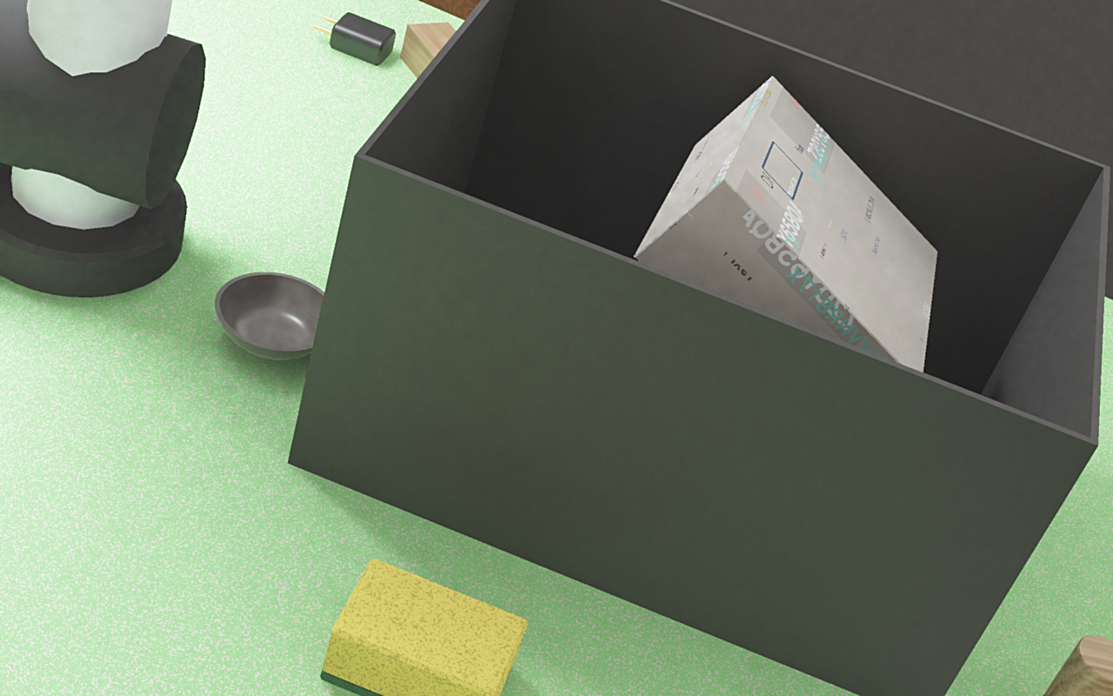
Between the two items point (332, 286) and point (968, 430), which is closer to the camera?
point (968, 430)

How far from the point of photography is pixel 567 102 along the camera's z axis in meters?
1.157

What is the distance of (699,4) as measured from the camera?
3.579 m

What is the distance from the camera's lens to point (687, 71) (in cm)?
112.0

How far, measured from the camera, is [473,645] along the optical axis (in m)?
0.878

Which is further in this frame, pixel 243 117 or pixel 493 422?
pixel 243 117

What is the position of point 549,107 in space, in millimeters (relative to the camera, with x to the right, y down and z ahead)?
(-4, -164, 1163)

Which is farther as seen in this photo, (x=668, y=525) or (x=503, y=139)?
(x=503, y=139)

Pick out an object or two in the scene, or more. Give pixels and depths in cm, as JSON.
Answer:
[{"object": "charger", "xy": [360, 37], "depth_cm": 136.3}, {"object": "sponge", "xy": [419, 639], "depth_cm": 87.2}]

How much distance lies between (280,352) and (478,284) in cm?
20.3

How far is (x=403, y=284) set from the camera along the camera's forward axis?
0.906 meters

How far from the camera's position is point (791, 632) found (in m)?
0.964

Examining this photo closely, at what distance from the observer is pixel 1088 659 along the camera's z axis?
0.950 m

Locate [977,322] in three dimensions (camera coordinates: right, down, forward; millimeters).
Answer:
(287, -18, 1161)

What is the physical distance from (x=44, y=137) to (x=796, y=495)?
488mm

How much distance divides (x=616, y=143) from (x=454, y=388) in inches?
11.67

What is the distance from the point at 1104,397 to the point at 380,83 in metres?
0.611

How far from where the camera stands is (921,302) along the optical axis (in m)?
1.021
